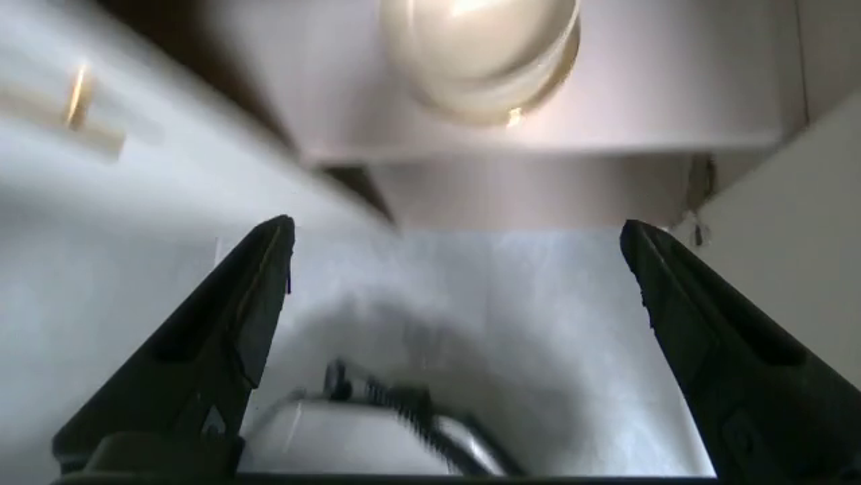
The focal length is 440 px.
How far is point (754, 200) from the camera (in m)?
0.36
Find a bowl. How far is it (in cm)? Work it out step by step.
Pixel: (478, 46)
Edges: (393, 63), (573, 63)
Size in the image = 573 - 393 = 180 px
Physical size ≈ 13.5 cm
Depth = focal length × physical size / size in the image = 440 × 13.5 / 180 = 33.0 cm
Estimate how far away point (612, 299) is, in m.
0.69
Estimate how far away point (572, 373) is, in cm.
69.0
